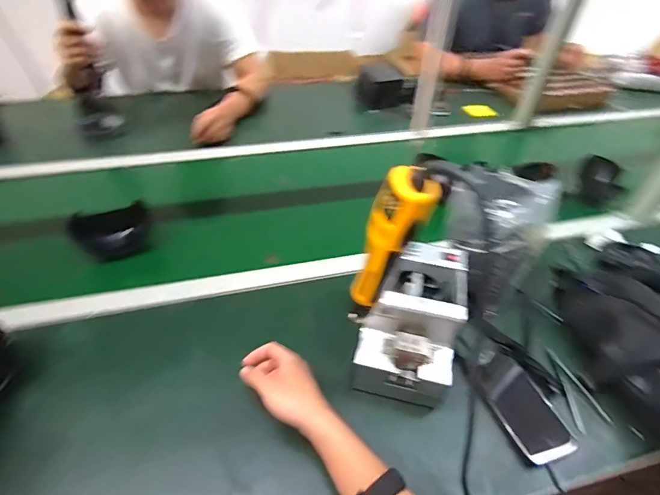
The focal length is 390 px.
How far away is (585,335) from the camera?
604 mm

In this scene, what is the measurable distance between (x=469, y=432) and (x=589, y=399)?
0.611ft

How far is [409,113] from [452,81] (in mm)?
214

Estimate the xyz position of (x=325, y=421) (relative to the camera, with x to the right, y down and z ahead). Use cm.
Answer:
(-0.6, 21.4, 48.2)

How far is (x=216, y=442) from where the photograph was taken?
51.4 cm

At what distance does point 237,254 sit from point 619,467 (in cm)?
72.2

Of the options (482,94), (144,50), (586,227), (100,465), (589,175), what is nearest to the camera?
(100,465)

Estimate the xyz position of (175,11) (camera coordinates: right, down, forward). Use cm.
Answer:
(-42.8, -65.6, 108.6)

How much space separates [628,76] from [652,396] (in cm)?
137.6

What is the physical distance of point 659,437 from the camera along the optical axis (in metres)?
0.521

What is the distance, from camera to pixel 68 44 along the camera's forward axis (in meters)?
0.914

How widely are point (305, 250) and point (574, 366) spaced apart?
53.2 centimetres

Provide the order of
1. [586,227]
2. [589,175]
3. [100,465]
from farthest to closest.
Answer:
[589,175] → [586,227] → [100,465]

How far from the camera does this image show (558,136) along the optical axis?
1.228 meters

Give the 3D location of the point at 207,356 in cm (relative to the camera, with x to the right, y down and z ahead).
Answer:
(-17.9, 16.0, 57.4)

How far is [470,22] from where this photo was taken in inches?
58.94

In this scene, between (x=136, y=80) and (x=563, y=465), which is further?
(x=136, y=80)

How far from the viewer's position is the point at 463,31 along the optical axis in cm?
153.5

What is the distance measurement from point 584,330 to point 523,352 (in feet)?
0.326

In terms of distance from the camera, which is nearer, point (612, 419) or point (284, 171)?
point (612, 419)

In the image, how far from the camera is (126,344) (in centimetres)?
57.3

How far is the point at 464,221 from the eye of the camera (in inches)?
27.70

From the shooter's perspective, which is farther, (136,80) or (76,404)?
(136,80)
